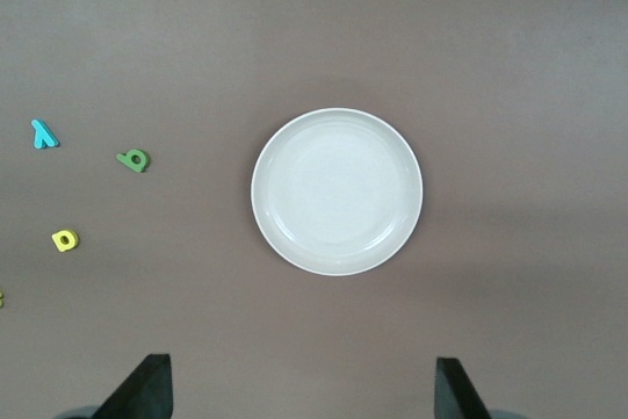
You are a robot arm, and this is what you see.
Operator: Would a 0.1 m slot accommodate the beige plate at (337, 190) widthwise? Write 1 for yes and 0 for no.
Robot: 0
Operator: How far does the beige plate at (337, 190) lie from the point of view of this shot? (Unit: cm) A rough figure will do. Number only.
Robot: 54
